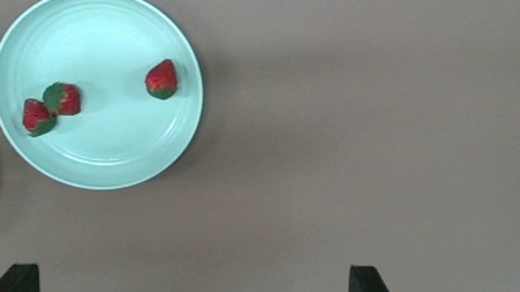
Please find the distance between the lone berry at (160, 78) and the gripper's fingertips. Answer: roughly 32.9 cm
